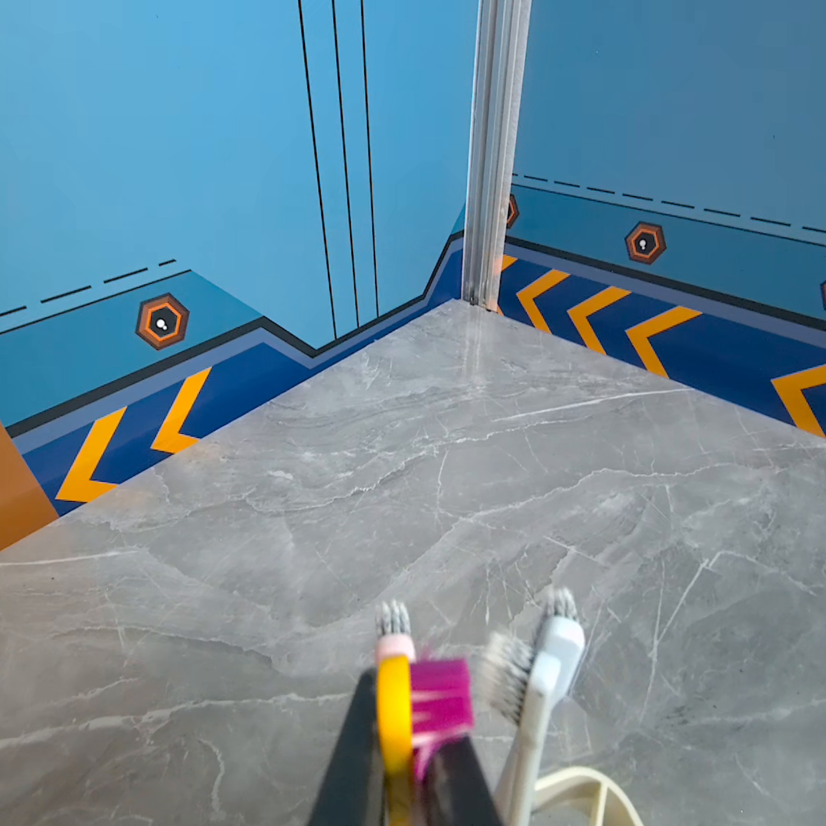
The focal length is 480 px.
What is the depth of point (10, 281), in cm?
33.4
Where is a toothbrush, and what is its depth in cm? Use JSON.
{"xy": [527, 675], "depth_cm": 10.4}
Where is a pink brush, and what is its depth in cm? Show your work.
Pixel: (441, 687)
Edge pixels: (412, 721), (473, 719)
Apparent size = √((473 − 412)² + (721 − 719)²) = 61 px
Real size ≈ 1.0 cm
Depth = focal length × real size ÷ apparent size = 480 × 1.0 ÷ 61 = 7.9 cm
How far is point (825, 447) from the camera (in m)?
0.46
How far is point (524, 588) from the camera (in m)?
0.34
